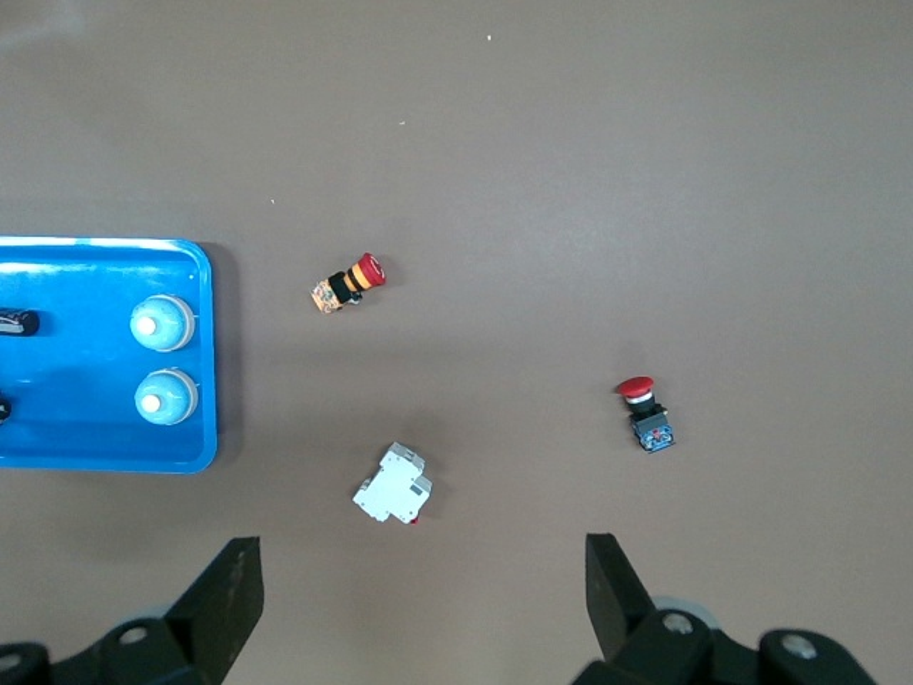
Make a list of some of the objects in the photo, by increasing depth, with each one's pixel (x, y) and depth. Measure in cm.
- light blue bottle: [164, 323]; 59.1 cm
- toy figurine: [341, 288]; 59.3 cm
- toy figurine: [649, 424]; 59.6 cm
- light blue bottle: [169, 396]; 59.7 cm
- black cylindrical object: [17, 323]; 60.7 cm
- toy figurine: [400, 488]; 60.9 cm
- blue plastic tray: [70, 386]; 64.6 cm

